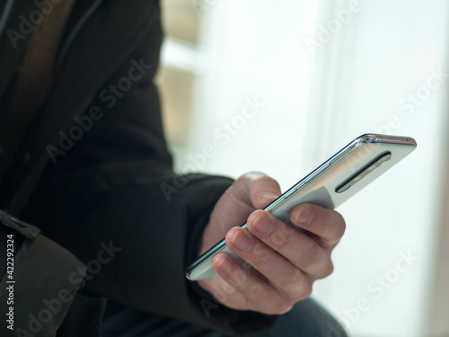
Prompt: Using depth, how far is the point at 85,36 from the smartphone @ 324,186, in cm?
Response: 27.8cm

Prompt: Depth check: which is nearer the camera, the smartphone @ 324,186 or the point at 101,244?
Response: the smartphone @ 324,186

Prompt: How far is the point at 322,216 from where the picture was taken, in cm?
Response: 42.9cm

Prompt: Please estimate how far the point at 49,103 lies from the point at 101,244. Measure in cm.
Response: 13.0cm

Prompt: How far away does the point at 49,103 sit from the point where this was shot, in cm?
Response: 57.6cm

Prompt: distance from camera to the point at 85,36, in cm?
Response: 58.8cm

